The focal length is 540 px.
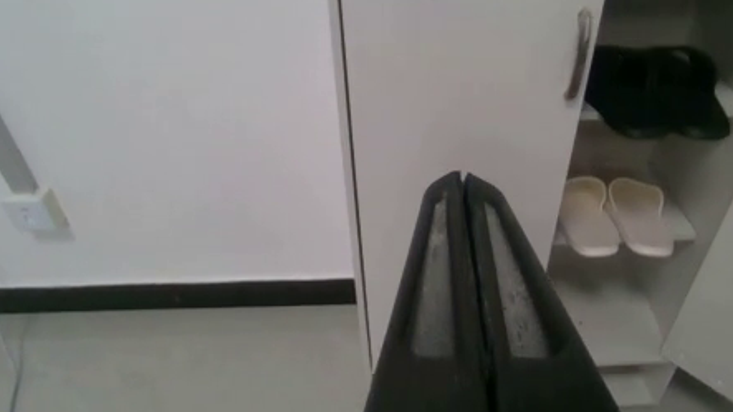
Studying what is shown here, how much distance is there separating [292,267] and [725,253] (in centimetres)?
67.8

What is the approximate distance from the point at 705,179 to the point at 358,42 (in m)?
0.498

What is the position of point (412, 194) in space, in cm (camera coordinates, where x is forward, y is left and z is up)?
(55.9, -4.9, 1.2)

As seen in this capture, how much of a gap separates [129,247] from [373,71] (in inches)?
26.24

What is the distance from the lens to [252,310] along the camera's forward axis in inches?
40.82

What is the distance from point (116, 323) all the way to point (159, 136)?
1.346 ft

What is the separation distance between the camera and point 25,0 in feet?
2.359

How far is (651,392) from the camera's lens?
0.831 metres

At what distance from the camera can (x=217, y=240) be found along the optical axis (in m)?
0.953

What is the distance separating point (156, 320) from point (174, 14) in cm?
57.3

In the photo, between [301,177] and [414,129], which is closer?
[414,129]

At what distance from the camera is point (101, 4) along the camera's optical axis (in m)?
0.717

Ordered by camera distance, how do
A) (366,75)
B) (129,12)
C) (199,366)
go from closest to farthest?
1. (366,75)
2. (129,12)
3. (199,366)

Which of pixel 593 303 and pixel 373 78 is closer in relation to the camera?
pixel 373 78

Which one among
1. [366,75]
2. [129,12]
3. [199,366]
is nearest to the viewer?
[366,75]

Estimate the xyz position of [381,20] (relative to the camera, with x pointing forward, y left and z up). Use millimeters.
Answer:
(449, -13, 152)

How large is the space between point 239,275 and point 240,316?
86 millimetres

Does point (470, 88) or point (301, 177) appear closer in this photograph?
point (470, 88)

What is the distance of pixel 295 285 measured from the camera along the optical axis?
1.006 m

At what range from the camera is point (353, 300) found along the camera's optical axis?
1025mm

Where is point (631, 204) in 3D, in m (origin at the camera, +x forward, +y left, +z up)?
(0.718, -0.366, 0.003)

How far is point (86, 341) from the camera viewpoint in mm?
1016

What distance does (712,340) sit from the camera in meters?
0.681
